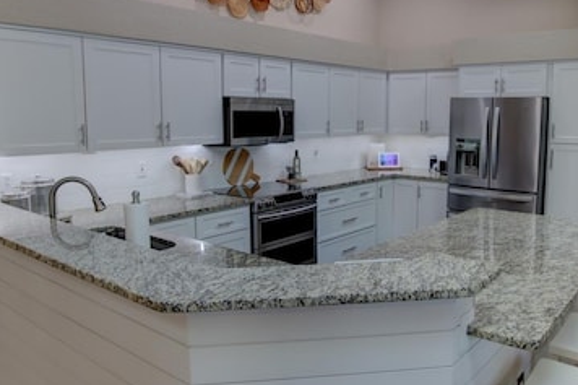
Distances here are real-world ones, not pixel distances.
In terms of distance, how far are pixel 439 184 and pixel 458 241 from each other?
2.76 m

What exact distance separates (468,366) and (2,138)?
2.91 meters

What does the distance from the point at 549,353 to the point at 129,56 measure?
3.22 meters

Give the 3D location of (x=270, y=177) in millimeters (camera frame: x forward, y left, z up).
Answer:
(5140, 163, 156)

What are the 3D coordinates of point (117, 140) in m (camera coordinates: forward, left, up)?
(3.66, 1.16, 0.37)

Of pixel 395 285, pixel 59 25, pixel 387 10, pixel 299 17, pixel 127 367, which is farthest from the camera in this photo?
pixel 387 10

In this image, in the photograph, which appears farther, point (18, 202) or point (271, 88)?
point (271, 88)

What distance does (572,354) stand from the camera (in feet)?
6.55

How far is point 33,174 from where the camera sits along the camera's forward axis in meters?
3.64

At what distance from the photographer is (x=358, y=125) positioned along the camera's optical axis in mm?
5626

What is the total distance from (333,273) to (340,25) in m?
4.80

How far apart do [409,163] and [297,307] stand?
16.4 feet

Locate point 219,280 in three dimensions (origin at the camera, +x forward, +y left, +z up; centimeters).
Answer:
(151, 19, -25)

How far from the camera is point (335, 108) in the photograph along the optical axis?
5309 millimetres

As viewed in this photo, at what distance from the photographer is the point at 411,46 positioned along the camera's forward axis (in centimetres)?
609

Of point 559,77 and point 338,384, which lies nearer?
point 338,384

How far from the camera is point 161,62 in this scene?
3838 mm

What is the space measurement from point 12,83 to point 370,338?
2772mm

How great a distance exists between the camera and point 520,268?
211 centimetres

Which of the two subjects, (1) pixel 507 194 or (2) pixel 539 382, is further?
(1) pixel 507 194

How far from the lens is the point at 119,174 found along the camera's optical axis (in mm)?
4024

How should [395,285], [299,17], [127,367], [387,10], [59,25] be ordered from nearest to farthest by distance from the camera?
[395,285] → [127,367] → [59,25] → [299,17] → [387,10]

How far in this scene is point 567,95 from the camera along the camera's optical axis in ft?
14.2
